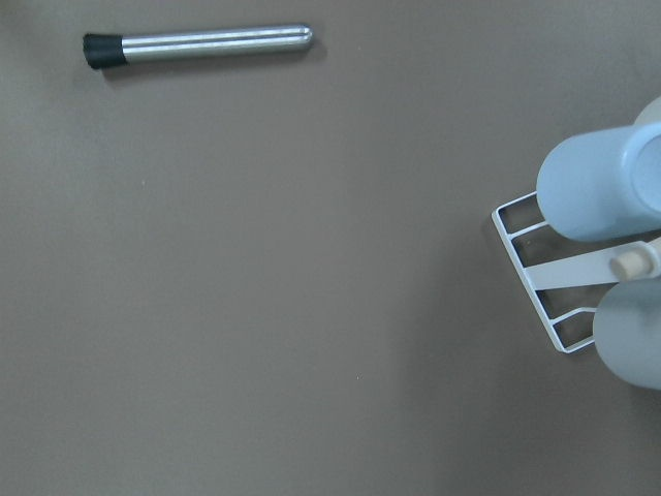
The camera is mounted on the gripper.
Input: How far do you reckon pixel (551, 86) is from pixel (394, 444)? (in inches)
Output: 13.5 inches
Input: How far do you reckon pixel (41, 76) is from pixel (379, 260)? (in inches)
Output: 14.4 inches
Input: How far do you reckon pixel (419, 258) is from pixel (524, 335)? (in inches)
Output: 4.2 inches
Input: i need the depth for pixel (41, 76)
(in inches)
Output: 18.0 inches
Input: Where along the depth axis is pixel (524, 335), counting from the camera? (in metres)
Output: 0.405 metres
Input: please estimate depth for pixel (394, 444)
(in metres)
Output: 0.398 metres
